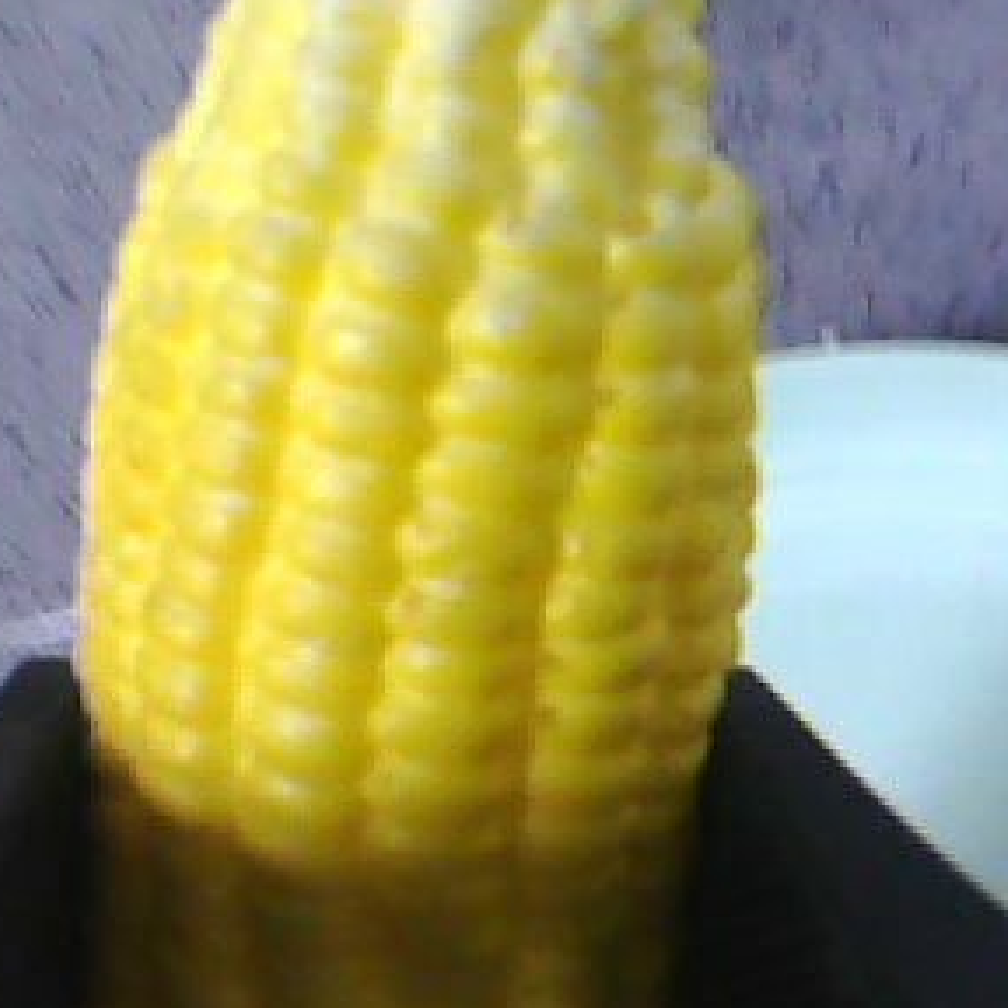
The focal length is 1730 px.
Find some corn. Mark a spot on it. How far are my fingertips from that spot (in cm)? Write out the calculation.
Where the fingertips would meet: pixel (406, 778), depth ≈ 12.0 cm
Corn: pixel (421, 481), depth ≈ 9.1 cm
Forward = object depth - fingertip depth = 9.1 - 12.0 = -2.9 cm
Right of the fingertips ≈ 0.1 cm
Down from the fingertips ≈ -2.3 cm
Total distance = √(forward² + right² + down²) = √((-2.9)² + 0.1² + (-2.3)²) = 3.7 cm
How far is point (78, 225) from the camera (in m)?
0.320
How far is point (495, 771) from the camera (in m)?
0.095
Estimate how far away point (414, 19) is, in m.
0.089
